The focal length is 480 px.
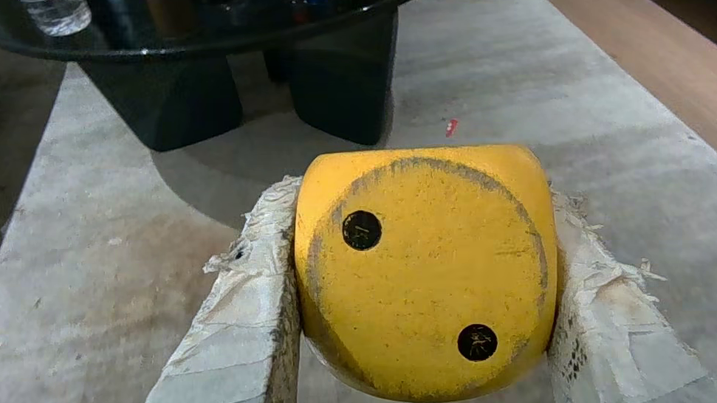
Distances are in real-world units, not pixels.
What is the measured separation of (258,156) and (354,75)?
30.5 centimetres

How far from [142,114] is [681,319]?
1.116m

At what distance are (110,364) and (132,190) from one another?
42.0 cm

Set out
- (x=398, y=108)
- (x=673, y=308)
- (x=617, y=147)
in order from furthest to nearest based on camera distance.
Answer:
(x=398, y=108), (x=617, y=147), (x=673, y=308)

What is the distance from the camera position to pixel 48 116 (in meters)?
1.297

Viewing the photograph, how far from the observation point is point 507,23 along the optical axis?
145.2 cm

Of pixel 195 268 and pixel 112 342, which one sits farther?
pixel 195 268

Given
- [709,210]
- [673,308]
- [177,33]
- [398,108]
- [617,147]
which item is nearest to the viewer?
[177,33]

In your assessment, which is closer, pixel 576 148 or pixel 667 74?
pixel 576 148

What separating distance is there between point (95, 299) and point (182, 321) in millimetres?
185

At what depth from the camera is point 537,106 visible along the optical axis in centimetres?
116.2

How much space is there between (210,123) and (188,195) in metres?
0.201

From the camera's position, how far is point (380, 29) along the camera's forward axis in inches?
33.88

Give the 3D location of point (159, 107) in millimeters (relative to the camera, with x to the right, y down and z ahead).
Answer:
(-435, -204, 1057)

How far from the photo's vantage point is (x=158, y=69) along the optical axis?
0.994 meters

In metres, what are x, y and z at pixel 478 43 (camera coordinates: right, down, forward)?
(0.350, -0.460, 1.389)

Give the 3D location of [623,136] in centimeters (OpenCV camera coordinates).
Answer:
(60.4, -14.7, 106.0)

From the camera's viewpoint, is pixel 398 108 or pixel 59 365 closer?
pixel 59 365

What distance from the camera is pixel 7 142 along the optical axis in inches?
48.52

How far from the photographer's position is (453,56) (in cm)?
134.8

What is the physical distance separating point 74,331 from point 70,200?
35.7 cm

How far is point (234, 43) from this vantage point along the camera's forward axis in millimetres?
621

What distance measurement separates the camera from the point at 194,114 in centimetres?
110.6
